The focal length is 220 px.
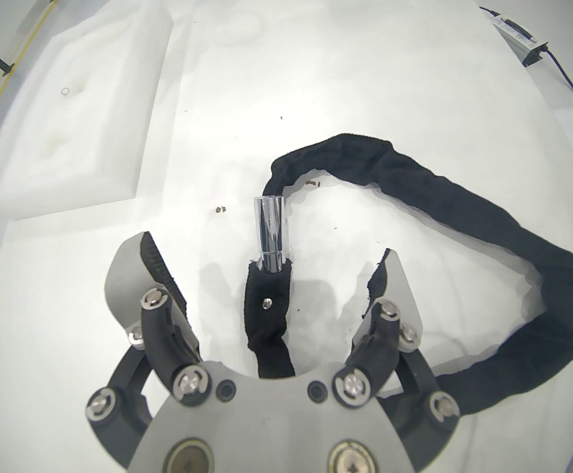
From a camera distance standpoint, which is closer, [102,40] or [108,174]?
[108,174]

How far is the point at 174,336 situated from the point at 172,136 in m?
0.220

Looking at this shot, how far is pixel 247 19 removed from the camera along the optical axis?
25.8 centimetres

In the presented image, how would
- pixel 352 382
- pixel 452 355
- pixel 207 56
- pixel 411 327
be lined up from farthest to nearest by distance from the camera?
1. pixel 207 56
2. pixel 452 355
3. pixel 411 327
4. pixel 352 382

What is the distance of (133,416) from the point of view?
6.2 cm

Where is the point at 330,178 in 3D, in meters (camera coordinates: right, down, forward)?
(0.045, -0.050, 0.172)

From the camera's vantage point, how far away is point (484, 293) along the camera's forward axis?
12.9 cm

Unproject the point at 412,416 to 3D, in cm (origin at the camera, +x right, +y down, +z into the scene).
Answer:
(4.3, 5.5, 6.2)

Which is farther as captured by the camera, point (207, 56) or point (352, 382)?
point (207, 56)

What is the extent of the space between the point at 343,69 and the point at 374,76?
3.1 centimetres

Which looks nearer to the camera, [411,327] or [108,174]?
[411,327]

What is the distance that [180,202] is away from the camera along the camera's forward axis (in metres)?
0.197

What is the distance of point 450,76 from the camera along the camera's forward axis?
176mm

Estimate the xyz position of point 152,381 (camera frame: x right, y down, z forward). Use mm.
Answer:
(-90, 105, 153)

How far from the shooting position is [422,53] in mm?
189

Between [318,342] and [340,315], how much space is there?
23 mm

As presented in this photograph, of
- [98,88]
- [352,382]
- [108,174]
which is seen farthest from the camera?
[98,88]

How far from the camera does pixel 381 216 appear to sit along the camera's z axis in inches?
6.13

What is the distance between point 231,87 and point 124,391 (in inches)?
10.52

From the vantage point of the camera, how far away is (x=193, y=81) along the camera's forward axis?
242 mm

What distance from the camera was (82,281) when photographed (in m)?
0.195

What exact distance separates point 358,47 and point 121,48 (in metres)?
0.270

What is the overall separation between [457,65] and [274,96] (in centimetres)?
17.2
